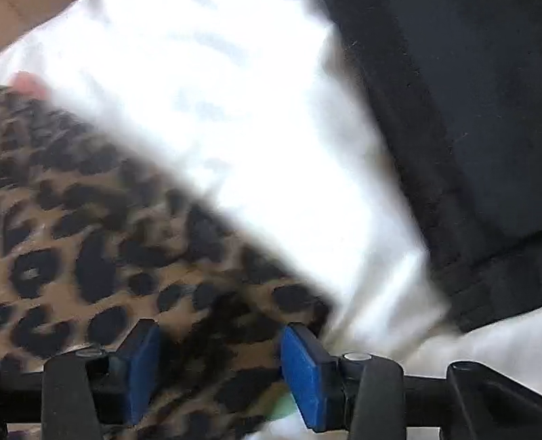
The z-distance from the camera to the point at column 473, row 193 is 16.0 centimetres.
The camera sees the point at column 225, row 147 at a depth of 21.4 centimetres.
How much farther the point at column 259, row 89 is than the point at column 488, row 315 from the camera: 6.5 centimetres.
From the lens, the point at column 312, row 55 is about 21.2 centimetres away.
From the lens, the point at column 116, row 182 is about 22.0 centimetres away.
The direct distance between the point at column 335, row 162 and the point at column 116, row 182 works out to 10.1 centimetres.
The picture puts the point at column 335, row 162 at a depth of 18.7 centimetres.
